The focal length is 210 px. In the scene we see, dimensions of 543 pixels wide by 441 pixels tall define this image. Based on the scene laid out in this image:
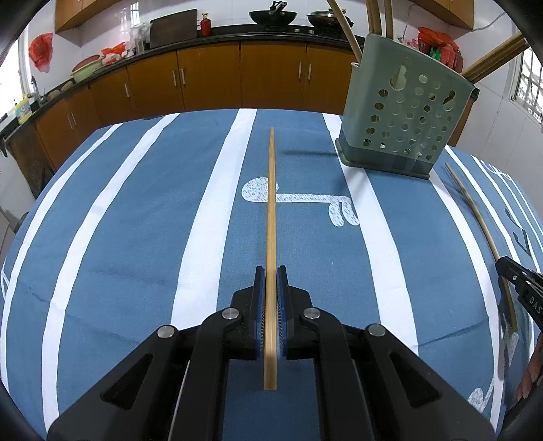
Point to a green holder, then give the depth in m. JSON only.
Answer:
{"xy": [405, 118], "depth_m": 0.160}

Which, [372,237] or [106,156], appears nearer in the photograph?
[372,237]

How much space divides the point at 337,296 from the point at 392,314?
0.140 ft

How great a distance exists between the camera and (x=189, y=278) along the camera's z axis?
12.8 cm

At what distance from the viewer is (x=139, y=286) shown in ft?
0.393

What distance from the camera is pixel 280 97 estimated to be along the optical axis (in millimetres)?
1156

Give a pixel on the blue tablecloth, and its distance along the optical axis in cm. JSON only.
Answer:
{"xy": [136, 236], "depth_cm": 14.5}

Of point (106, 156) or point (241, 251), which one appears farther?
point (106, 156)

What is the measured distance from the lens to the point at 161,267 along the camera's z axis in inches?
5.16

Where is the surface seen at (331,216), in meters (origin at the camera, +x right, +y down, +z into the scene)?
(0.049, -0.003, 0.167)

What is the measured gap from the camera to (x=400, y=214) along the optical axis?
6.76 inches

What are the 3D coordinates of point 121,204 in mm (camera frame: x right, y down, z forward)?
(-147, -15, 168)

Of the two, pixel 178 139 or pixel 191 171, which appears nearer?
pixel 191 171

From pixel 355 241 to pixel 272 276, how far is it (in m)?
0.072

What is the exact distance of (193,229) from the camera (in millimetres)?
154

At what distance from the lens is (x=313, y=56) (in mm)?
935

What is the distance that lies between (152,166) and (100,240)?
0.104m

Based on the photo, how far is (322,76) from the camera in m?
1.035

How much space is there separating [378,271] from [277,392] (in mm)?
105
